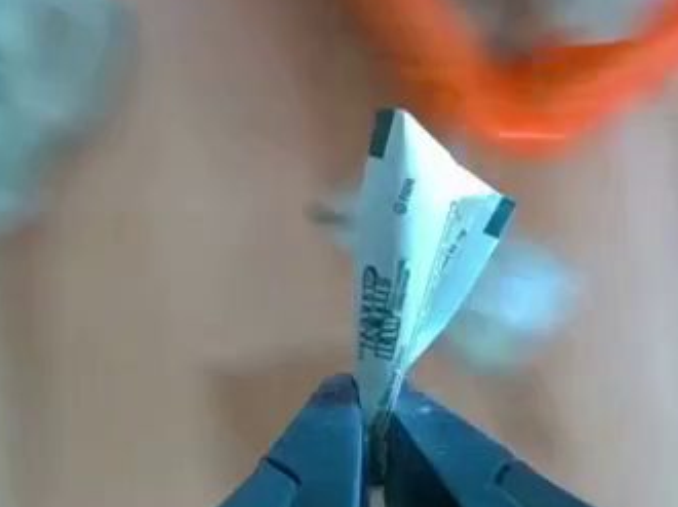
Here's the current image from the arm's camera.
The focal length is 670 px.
To aim directly at the orange tray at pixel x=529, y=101, the end effector must shift, in its own camera frame, up.
To be in line with the orange tray, the fingertips should slide 35mm to the right.
